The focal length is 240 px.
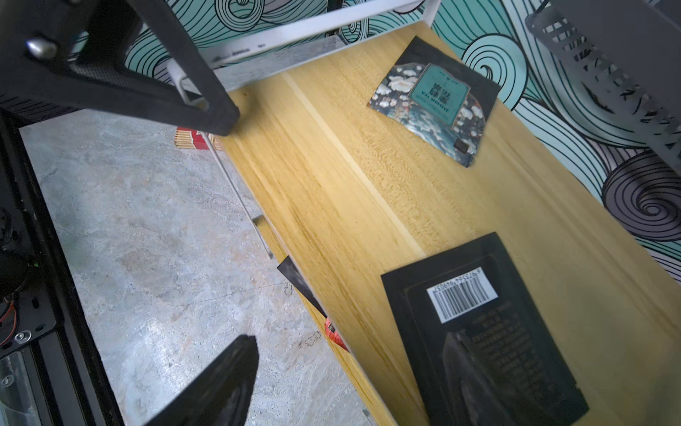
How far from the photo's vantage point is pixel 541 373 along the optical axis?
0.118 metres

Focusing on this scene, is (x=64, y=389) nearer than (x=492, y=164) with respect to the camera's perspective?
No

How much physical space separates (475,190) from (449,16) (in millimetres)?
460

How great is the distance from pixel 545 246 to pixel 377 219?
105mm

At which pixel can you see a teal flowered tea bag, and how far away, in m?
(433, 107), 0.167 m

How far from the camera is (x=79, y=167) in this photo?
1.379ft

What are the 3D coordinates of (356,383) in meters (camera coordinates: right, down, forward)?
(0.010, 0.172, 0.254)

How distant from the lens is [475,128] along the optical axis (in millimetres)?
170

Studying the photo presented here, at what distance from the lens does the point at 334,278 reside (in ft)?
0.382

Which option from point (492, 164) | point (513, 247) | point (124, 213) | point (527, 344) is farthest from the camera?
point (124, 213)

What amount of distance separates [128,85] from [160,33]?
2.7 centimetres

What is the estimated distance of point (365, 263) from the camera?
122 mm

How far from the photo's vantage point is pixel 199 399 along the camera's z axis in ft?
0.219

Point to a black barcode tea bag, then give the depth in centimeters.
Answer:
(479, 313), 12.2 centimeters

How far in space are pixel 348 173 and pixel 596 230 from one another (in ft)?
0.543

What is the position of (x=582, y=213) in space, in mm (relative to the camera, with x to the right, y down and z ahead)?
(157, 2, 158)

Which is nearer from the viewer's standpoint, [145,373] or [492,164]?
[492,164]

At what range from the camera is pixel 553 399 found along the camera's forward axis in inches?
4.51

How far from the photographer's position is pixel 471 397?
82 mm
